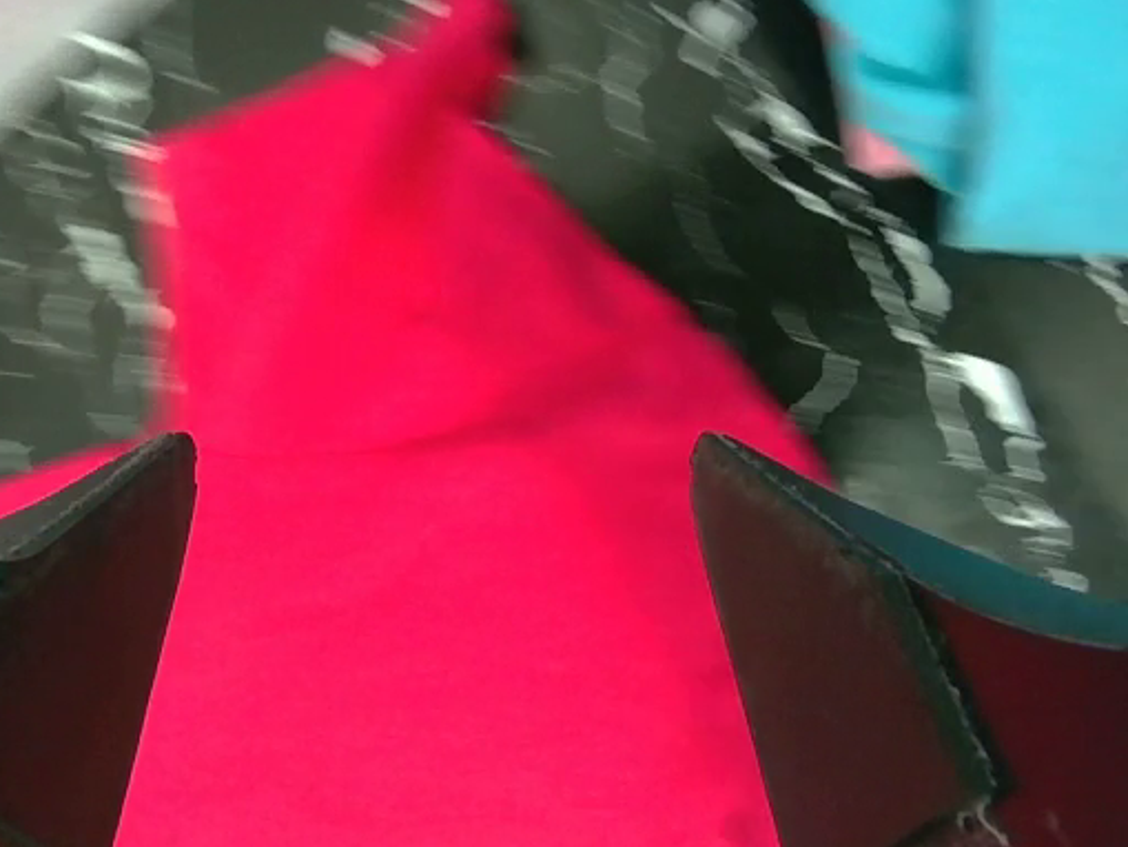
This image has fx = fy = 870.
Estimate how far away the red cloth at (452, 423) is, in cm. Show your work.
True span ~ 23.4 cm
Edge pixels: (177, 405), (807, 448)
Apparent span = sqrt((807 - 177)**2 + (448 - 405)**2) = 631 px
Depth = focal length * true span / apparent span = 870 * 23.4 / 631 = 32.3 cm
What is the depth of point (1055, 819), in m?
0.06
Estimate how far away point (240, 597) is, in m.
0.34
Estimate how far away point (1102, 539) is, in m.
0.24
